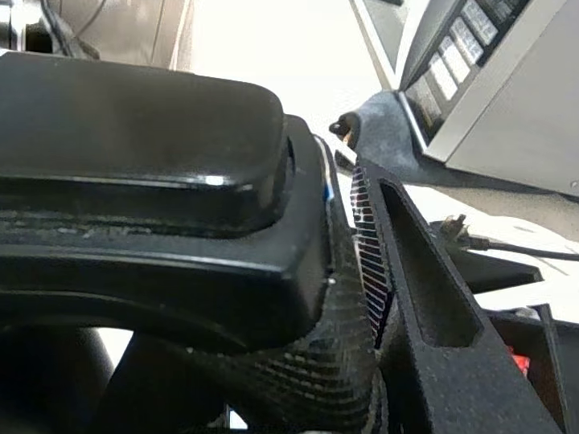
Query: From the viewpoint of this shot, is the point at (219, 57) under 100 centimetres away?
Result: Yes.
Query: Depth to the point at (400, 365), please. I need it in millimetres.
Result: 78 millimetres.
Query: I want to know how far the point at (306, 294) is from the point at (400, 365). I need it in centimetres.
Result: 2.6 centimetres.
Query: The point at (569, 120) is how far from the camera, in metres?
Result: 0.507 metres.
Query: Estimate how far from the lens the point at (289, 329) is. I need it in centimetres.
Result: 6.2 centimetres.
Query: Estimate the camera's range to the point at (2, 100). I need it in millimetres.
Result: 64 millimetres.
